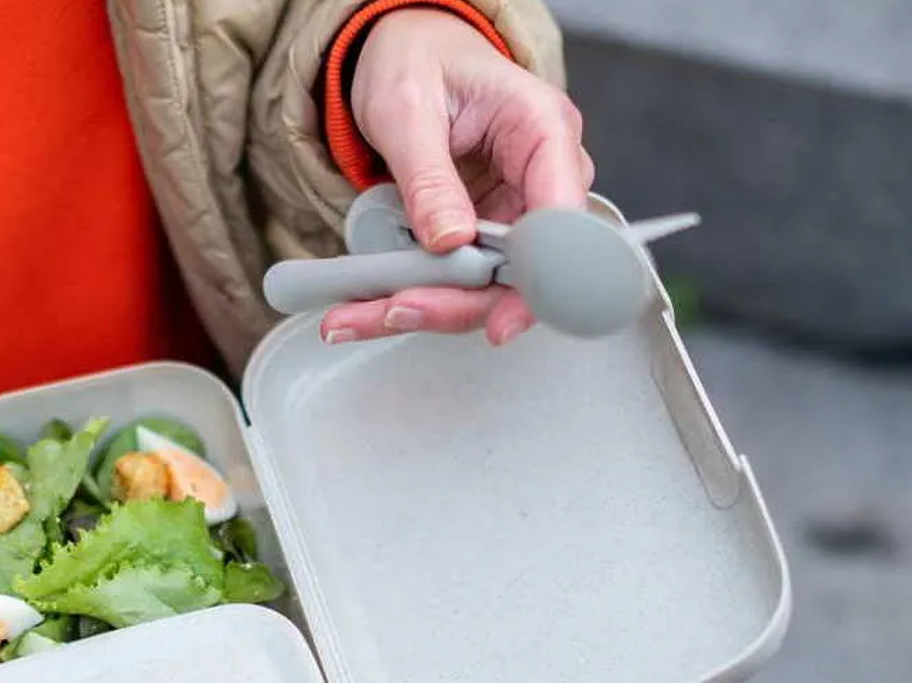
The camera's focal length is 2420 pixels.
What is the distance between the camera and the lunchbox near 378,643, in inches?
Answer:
Roughly 36 in from the viewpoint.
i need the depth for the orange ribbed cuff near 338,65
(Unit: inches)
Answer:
I'd estimate 37 in.
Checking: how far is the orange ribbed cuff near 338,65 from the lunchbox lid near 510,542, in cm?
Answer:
The distance is about 20 cm.
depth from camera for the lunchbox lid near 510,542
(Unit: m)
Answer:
Somewhere near 0.92 m.
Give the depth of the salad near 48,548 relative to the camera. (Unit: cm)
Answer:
The salad near 48,548 sits about 94 cm away.
